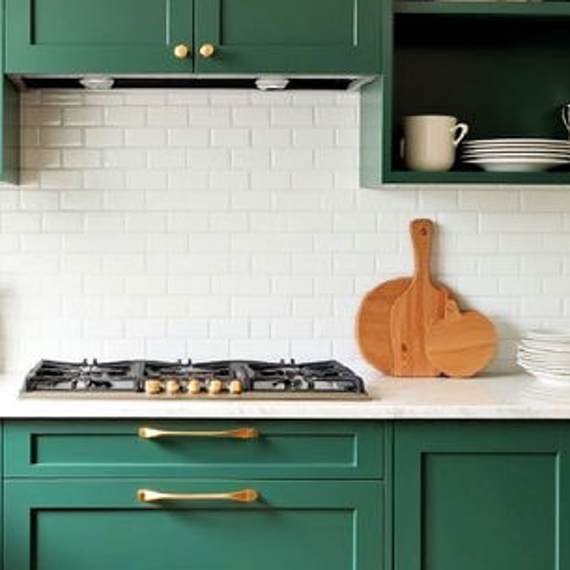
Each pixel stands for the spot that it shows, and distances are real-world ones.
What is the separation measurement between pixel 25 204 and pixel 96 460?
877mm

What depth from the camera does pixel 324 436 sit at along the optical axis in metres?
2.75

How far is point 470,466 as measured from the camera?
2.78 metres

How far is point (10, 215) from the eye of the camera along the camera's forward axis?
3.20 meters

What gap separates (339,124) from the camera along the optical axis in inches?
127

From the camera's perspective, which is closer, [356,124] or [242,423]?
[242,423]

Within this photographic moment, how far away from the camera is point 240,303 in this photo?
10.7 feet

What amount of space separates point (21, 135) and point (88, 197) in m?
0.27

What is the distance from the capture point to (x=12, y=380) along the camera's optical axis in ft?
10.0

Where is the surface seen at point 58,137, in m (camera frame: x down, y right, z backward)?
(-0.43, -0.66, -3.19)

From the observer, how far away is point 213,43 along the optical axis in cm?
282

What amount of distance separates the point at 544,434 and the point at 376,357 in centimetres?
62

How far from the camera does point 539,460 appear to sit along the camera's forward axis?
2784 millimetres

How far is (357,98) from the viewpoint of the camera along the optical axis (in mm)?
3235

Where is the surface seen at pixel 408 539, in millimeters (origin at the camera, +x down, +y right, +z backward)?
(624, 302, -2777)

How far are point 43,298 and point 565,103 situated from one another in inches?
64.6

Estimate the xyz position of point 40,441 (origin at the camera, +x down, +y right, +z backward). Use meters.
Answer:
(0.38, -0.60, -2.70)

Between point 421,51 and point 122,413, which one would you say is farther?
point 421,51

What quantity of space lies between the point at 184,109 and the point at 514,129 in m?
0.98

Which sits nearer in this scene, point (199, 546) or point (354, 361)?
point (199, 546)

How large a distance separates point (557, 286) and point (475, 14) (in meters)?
0.87
